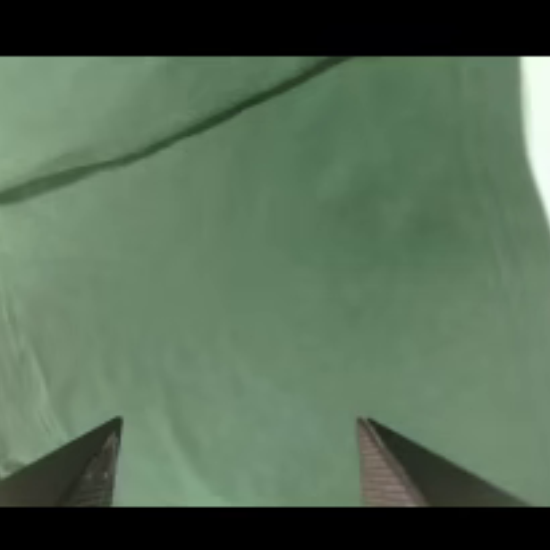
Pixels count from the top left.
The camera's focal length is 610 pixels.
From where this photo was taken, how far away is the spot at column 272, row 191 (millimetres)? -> 264 mm from the camera.
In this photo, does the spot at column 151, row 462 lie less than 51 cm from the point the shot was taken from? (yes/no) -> yes
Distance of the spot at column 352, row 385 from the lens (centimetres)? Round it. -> 26 cm.
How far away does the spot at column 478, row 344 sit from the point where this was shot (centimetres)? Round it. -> 23 cm or so.
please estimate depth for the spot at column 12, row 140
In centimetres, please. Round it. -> Close to 36 cm.
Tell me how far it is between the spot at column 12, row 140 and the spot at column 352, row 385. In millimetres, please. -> Just about 247 mm.
